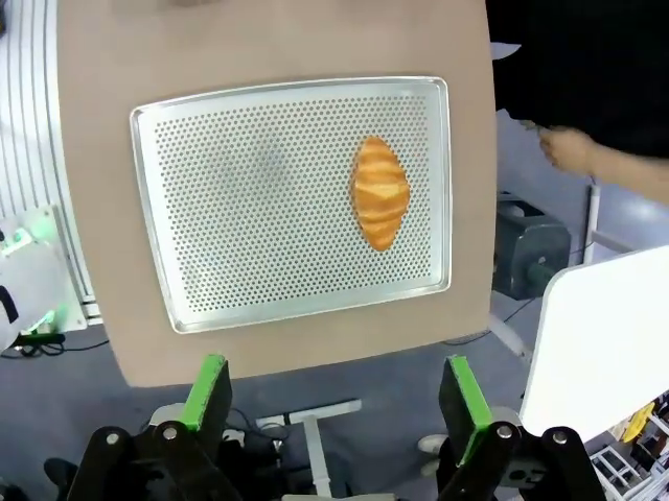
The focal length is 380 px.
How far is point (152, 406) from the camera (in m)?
1.55
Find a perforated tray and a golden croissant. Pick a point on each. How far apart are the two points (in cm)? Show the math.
Perforated tray: pixel (245, 169), depth ≈ 45.1 cm
Golden croissant: pixel (379, 177), depth ≈ 44.2 cm
Gap across the image ≈ 16.5 cm
Depth gap = 45.1 − 44.2 = 0.9 cm
Distance = √(gap across the image² + depth gap²) = √(16.5² + 0.9²) = 16.5 cm
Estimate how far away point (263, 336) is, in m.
0.53
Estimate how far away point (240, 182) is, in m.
0.46
